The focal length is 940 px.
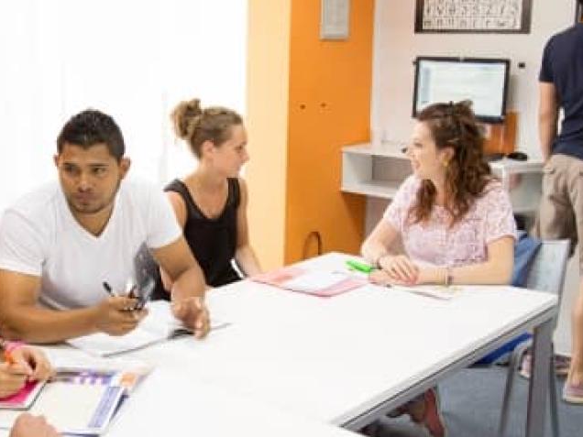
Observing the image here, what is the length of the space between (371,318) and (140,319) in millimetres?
620

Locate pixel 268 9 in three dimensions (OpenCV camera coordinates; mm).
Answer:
(-109, -967, 4334)

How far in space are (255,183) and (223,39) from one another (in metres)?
0.71

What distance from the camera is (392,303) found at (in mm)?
2549

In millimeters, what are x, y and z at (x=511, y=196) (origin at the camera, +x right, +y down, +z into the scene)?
(946, -95, 4144)

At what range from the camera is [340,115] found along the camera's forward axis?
4.63 m

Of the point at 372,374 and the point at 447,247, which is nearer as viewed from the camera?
the point at 372,374

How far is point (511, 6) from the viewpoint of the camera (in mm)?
4248

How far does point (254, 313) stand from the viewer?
240cm

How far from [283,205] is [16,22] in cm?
152

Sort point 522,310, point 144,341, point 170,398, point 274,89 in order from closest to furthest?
point 170,398 → point 144,341 → point 522,310 → point 274,89

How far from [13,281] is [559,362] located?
2656 millimetres

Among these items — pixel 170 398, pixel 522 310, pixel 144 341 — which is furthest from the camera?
pixel 522 310

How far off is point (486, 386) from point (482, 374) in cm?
14

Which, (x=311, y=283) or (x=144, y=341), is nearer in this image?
(x=144, y=341)

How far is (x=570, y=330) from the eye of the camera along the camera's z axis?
166 inches

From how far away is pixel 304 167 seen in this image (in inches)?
177

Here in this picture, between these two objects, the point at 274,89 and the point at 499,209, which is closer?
the point at 499,209

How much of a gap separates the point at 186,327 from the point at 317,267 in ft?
2.63

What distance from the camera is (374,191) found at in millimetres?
4561

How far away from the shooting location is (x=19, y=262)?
2267mm

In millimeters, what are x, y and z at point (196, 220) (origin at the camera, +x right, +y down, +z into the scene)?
(-312, 6, 3067)

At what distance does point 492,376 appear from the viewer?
399 centimetres
